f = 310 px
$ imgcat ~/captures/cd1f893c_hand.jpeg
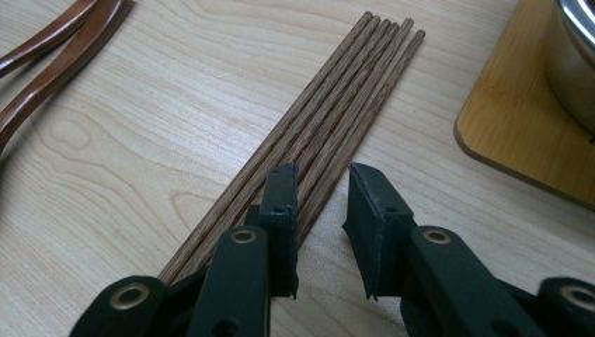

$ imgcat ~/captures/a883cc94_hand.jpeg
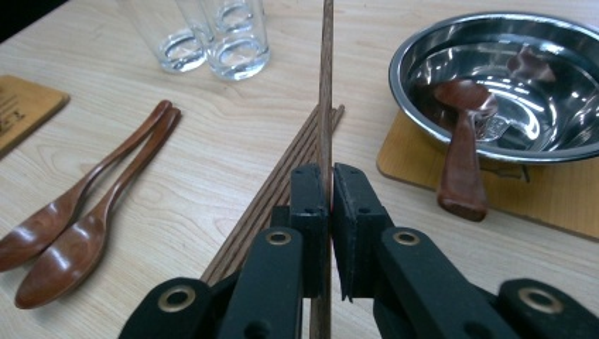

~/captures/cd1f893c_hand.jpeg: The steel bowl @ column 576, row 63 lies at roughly 10 centimeters from the camera.
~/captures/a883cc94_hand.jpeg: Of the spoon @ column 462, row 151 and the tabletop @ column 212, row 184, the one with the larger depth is the tabletop.
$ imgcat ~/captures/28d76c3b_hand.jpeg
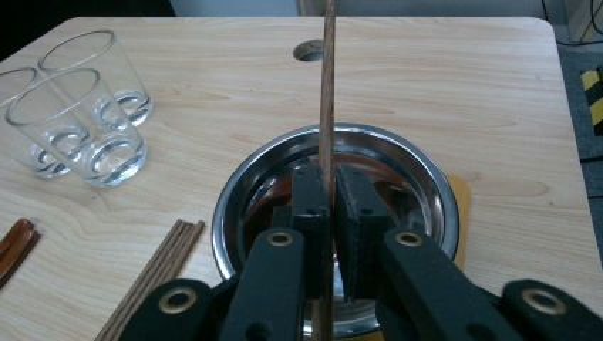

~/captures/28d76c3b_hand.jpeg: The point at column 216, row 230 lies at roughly 18 centimeters from the camera.
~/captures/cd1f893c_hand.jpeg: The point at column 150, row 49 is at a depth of 16 centimeters.
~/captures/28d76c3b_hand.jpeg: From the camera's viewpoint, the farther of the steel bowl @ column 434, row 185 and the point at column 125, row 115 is the point at column 125, row 115.
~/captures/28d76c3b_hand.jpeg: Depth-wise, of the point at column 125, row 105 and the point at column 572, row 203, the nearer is the point at column 572, row 203.
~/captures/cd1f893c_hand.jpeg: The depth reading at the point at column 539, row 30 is 14 centimeters.
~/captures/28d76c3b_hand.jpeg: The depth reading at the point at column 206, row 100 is 35 centimeters.
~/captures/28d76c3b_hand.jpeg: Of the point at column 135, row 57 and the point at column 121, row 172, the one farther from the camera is the point at column 135, row 57.
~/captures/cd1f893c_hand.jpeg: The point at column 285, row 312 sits 11 centimeters from the camera.
